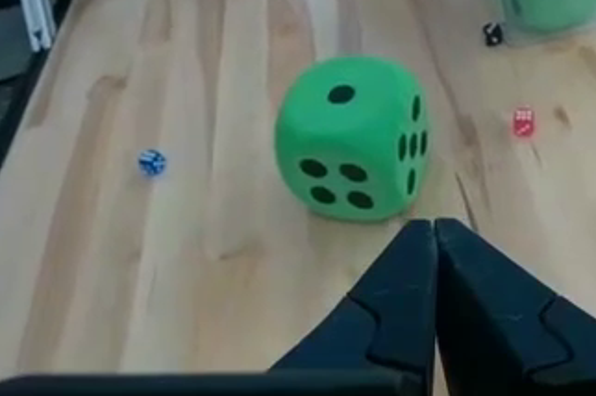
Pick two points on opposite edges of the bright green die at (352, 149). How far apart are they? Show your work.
Real span ≈ 10.2 cm
Endpoints: (352, 58), (352, 219)
Span in the image = 219 - 58 = 161 px
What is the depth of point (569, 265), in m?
0.347
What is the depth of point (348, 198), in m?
0.373
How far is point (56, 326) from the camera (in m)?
0.381
